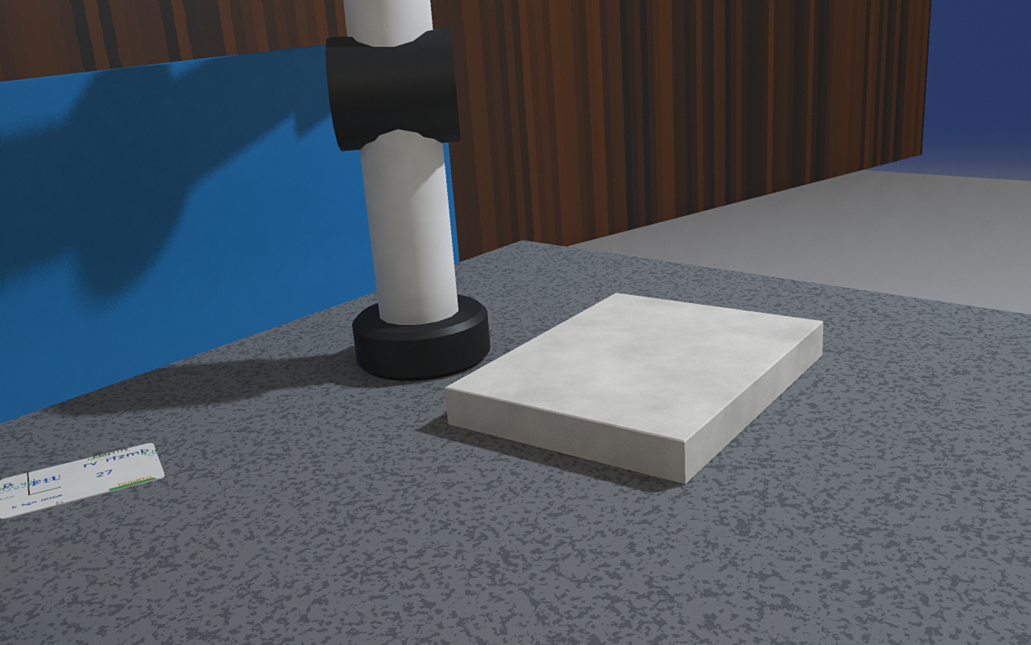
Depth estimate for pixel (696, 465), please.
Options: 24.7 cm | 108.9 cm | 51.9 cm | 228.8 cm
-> 51.9 cm
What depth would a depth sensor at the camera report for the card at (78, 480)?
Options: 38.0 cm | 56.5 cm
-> 56.5 cm
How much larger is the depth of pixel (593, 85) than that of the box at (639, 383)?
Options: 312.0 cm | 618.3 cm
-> 312.0 cm
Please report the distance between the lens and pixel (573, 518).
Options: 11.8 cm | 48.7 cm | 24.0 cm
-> 48.7 cm
